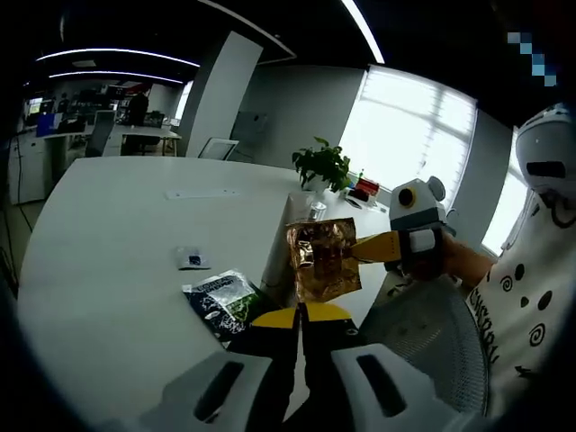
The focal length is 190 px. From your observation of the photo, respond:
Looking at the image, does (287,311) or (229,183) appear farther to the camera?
(229,183)

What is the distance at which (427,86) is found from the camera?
165.4 cm

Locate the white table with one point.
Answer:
(126, 261)

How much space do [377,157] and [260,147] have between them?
203.6 centimetres

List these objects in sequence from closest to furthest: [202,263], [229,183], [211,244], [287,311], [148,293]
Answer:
[287,311]
[148,293]
[202,263]
[211,244]
[229,183]

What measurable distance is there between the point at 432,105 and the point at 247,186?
2620mm

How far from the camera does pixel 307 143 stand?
2791 mm

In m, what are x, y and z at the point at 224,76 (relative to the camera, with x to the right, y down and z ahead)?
(-1.021, -2.095, 2.182)

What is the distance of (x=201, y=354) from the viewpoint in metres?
0.165

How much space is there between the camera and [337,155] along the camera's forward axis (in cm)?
112.8

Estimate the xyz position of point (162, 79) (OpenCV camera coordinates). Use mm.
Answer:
(-3992, -4184, 3667)

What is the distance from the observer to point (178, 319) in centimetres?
19.5

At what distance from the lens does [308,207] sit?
10.06 inches

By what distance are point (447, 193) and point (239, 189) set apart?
2.409 meters

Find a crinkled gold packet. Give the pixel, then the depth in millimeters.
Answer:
(322,259), 143 millimeters

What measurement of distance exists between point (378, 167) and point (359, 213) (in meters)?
1.573

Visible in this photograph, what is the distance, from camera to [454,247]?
7.22 inches

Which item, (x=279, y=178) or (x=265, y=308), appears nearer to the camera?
(x=265, y=308)

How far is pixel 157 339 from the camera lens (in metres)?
0.151
